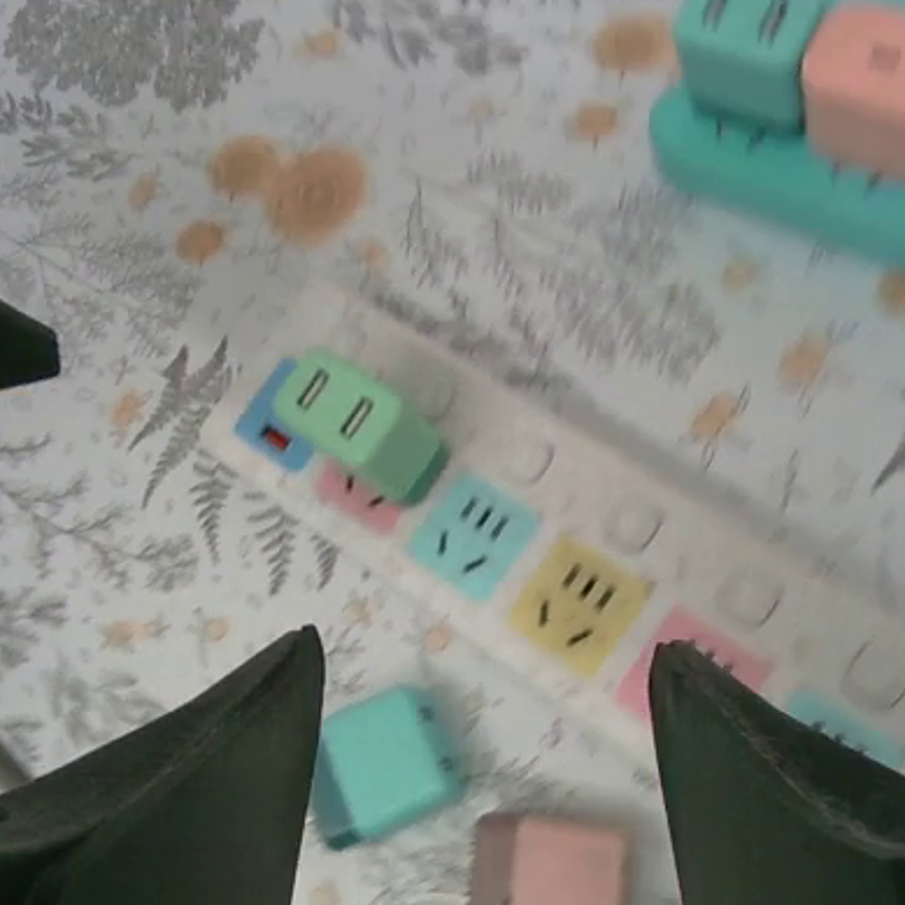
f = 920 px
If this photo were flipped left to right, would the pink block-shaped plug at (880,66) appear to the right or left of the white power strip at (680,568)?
left
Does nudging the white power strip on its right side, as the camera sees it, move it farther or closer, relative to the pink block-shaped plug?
farther
